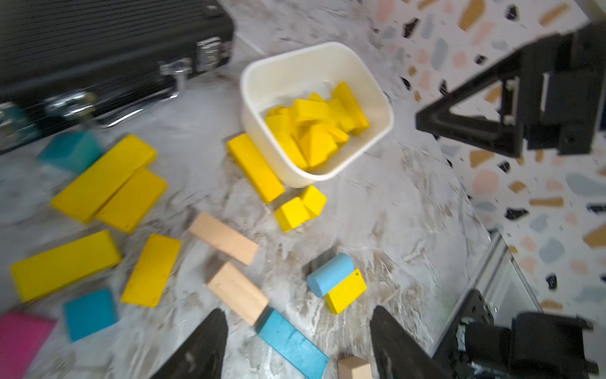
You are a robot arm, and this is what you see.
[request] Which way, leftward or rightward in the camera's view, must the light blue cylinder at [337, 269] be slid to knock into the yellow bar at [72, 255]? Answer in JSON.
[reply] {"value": "leftward"}
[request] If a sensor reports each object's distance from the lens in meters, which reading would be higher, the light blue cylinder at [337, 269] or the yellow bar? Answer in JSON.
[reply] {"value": "the light blue cylinder"}
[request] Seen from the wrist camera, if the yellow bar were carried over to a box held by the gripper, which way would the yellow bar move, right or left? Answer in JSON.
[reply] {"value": "right"}
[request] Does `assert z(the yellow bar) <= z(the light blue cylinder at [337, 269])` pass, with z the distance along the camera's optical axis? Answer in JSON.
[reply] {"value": "yes"}
